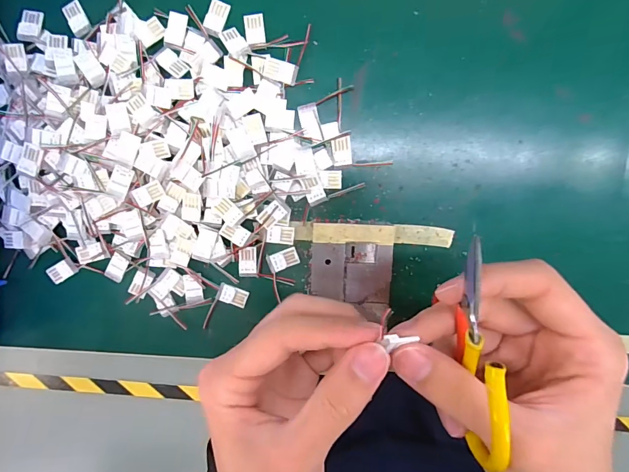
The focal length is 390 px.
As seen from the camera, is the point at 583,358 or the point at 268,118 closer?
the point at 583,358

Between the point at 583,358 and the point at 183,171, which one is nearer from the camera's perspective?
the point at 583,358

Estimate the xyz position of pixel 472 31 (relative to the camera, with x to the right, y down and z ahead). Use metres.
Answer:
(0.092, -0.120, 0.235)

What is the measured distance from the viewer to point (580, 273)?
0.260 m

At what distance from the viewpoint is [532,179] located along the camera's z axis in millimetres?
249

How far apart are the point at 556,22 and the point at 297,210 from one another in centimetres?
18.6

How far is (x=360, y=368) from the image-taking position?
0.536 ft

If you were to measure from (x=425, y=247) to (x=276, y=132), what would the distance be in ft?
0.388

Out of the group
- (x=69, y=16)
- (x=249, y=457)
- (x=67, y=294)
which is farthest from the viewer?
(x=67, y=294)

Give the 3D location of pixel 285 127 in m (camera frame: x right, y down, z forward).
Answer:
(-0.018, -0.066, 0.238)

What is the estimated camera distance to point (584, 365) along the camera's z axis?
171mm

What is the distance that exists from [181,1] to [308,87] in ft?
0.302

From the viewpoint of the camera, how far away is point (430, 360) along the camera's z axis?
169 mm

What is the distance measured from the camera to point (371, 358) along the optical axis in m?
0.165

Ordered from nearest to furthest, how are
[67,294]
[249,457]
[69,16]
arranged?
[249,457], [69,16], [67,294]

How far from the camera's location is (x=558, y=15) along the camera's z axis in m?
0.235

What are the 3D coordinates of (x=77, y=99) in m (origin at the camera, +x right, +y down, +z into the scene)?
(-0.141, -0.081, 0.222)

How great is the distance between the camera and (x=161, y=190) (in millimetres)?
234

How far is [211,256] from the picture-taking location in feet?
0.792

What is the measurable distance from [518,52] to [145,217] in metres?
0.245

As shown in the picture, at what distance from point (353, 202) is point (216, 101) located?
104 mm

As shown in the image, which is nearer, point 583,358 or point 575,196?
point 583,358

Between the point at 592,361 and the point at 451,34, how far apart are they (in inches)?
7.34
